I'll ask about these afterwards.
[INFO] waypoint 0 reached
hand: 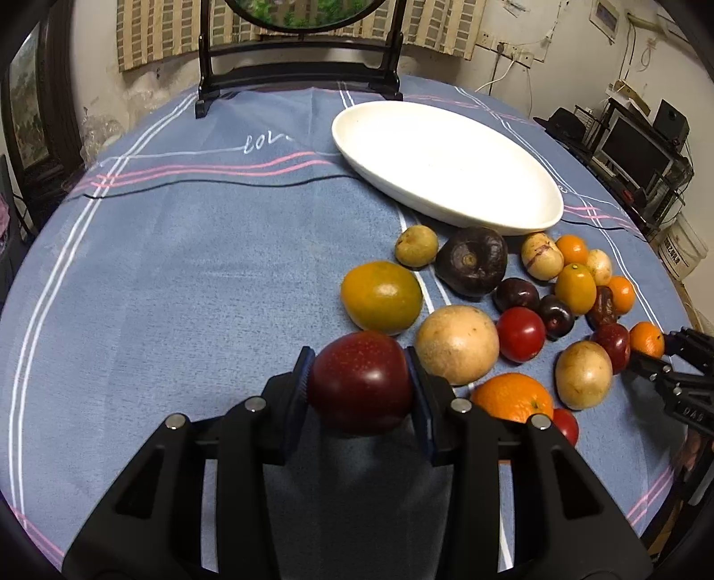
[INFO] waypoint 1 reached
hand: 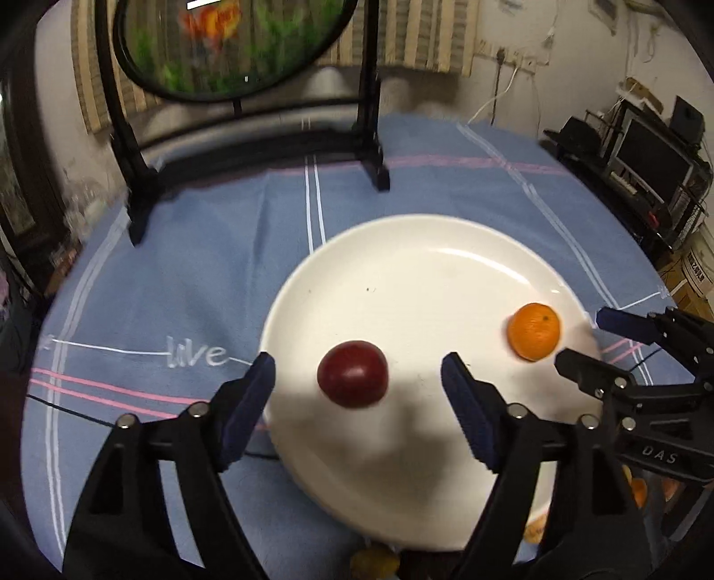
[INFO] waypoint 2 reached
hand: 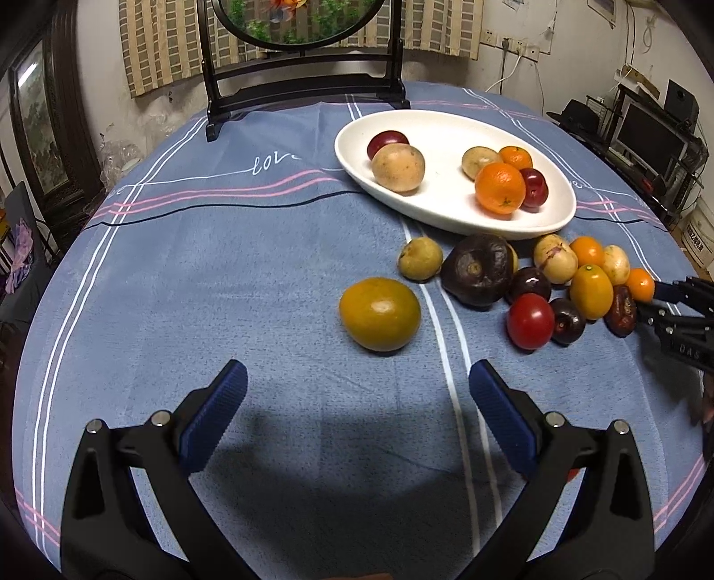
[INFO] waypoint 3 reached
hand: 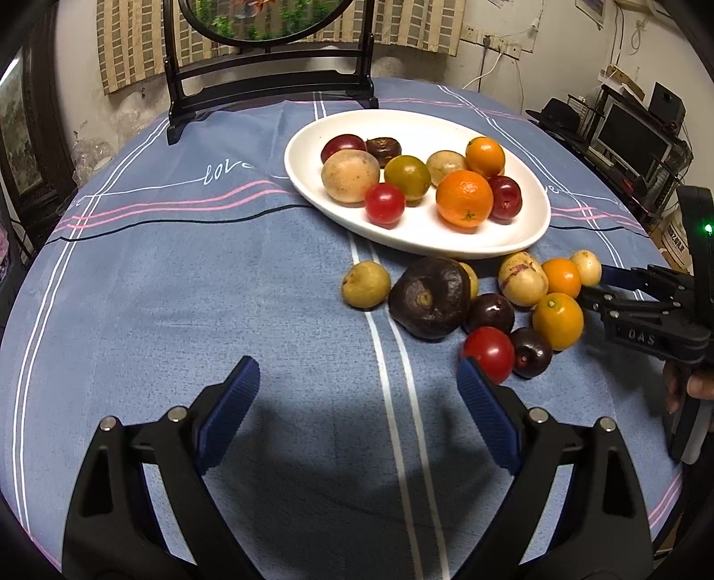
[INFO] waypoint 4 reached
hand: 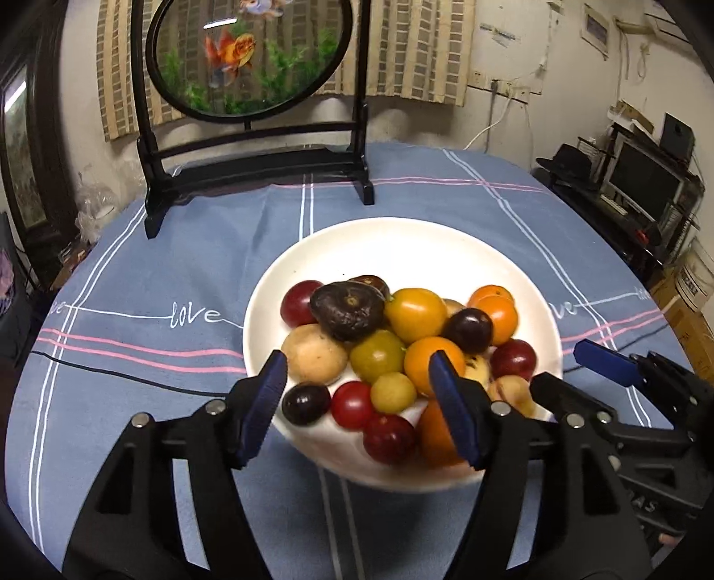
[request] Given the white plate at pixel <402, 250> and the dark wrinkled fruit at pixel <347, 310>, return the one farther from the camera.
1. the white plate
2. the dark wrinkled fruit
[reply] 1. the white plate
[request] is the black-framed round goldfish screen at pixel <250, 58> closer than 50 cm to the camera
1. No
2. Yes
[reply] 2. Yes
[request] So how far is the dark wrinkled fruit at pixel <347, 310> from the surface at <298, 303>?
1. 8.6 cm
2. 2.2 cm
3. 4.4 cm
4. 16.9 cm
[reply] 3. 4.4 cm
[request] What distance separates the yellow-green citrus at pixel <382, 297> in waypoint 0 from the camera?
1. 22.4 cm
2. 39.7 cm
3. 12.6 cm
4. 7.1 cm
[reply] 3. 12.6 cm
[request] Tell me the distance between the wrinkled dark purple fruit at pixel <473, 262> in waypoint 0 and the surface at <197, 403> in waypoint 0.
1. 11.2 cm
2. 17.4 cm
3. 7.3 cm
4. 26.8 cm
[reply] 2. 17.4 cm
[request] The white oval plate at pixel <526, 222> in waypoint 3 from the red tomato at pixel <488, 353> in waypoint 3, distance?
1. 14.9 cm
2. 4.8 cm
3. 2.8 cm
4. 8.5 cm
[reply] 1. 14.9 cm
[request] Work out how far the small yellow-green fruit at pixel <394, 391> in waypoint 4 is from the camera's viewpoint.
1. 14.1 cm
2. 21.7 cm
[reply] 1. 14.1 cm
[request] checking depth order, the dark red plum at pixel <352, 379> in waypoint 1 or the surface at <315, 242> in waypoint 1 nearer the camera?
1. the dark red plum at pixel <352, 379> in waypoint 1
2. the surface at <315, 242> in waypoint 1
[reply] 1. the dark red plum at pixel <352, 379> in waypoint 1
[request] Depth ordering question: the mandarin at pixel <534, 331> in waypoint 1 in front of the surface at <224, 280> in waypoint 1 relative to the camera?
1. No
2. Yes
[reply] 2. Yes
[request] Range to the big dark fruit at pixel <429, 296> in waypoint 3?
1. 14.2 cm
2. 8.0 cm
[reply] 1. 14.2 cm
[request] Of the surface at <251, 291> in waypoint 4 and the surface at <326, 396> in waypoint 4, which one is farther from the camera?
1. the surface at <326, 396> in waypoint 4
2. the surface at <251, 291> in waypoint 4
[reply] 2. the surface at <251, 291> in waypoint 4
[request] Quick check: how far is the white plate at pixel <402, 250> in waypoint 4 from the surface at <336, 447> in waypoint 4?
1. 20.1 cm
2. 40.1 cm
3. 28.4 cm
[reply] 1. 20.1 cm
